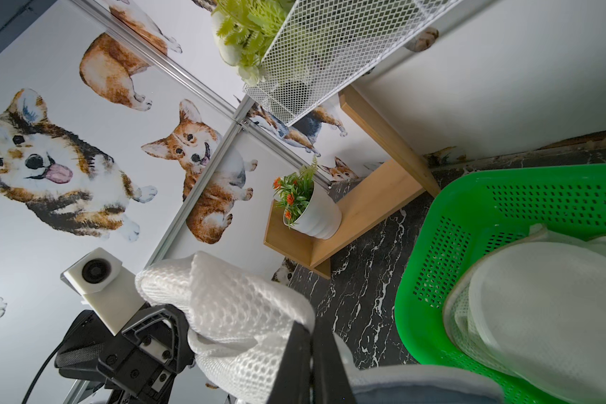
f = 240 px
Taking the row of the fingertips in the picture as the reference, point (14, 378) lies below it.
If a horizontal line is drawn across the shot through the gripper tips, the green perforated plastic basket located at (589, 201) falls above it.
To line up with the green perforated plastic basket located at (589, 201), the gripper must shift right.
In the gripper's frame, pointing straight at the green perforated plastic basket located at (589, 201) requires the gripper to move down.
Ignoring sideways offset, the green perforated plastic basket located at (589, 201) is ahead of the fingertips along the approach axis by 8 in.
